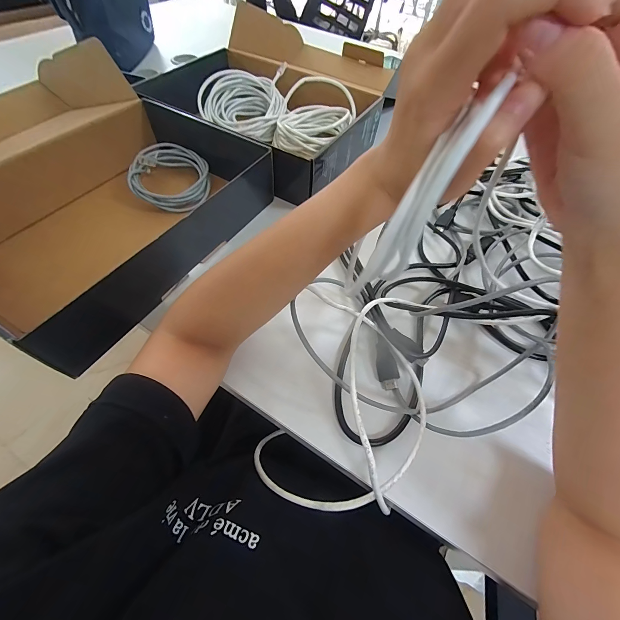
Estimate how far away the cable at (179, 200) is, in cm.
43.6
